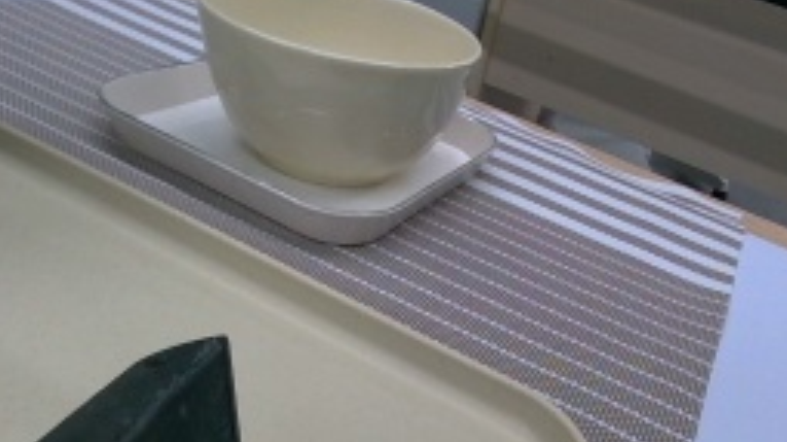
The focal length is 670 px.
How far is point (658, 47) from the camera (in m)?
1.295
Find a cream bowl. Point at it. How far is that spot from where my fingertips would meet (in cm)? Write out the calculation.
Where the fingertips would meet: pixel (520, 362), depth ≈ 11.2 cm
Cream bowl: pixel (341, 63), depth ≈ 24.3 cm
Ahead = object depth - fingertip depth = 24.3 - 11.2 = 13.1 cm
Right of the fingertips ≈ -5.5 cm
Down from the fingertips ≈ -10.1 cm
Distance = √(ahead² + right² + down²) = √(13.1² + (-5.5)² + (-10.1)²) = 17.4 cm
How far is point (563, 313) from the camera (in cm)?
27.1
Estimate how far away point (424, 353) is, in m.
0.212
